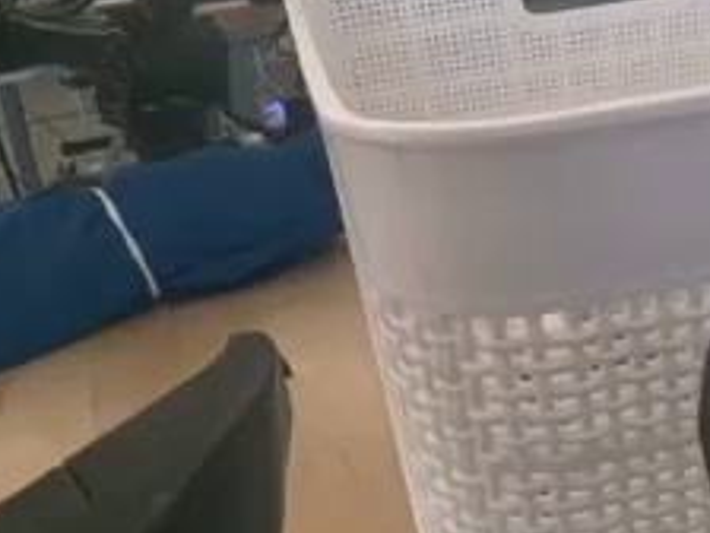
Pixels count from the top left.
**Of the point at (106,379) and the point at (679,337), which one is farther from the camera?**
point at (106,379)

**Estimate the camera's range to the point at (613,71). (in mm) Leave out the unit.**
478

**Length of the straight line joining the point at (185,42) and the point at (679,337) (mm)? Leave out the unit.**
591

**Estimate, in the real 3D scene, the distance from the point at (619,150) to the point at (106,379). (in mm) Leave out the unit.**
476

**Find the depth of the point at (619,150). (in mm) Leave out the unit.**
128

**What depth does the camera see the point at (141,80) at (mm)? Leave out the unit.**
690

